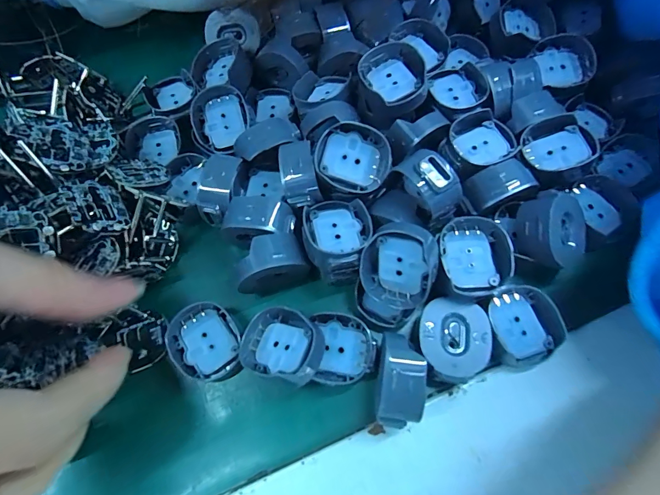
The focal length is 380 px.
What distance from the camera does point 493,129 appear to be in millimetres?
156

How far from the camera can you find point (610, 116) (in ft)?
0.563

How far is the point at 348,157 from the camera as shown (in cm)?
14.4

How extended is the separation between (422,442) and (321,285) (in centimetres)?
6.9

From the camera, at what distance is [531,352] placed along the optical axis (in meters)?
0.139

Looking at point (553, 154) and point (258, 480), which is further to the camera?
point (553, 154)

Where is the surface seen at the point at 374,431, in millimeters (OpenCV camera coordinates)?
(16, 66, 135)

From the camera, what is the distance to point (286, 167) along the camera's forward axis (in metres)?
0.145

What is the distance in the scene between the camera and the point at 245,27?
182 mm

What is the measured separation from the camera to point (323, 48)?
0.181 metres

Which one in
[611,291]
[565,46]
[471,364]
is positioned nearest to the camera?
[471,364]

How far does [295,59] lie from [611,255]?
0.156 meters

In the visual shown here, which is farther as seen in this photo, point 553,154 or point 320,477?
point 553,154

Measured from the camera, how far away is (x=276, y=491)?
12.9cm

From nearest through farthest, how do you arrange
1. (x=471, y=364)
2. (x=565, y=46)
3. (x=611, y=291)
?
(x=471, y=364) → (x=611, y=291) → (x=565, y=46)

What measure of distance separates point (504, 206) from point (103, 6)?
213 mm

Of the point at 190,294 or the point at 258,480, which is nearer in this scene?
the point at 258,480

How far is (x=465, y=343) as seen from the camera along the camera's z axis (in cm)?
13.3

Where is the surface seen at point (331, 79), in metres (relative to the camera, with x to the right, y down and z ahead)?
(0.000, -0.079, 0.174)

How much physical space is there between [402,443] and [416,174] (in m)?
0.095

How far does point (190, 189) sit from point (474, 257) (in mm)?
122

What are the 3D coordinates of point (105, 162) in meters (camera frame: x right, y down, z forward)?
(-0.091, -0.035, 0.151)
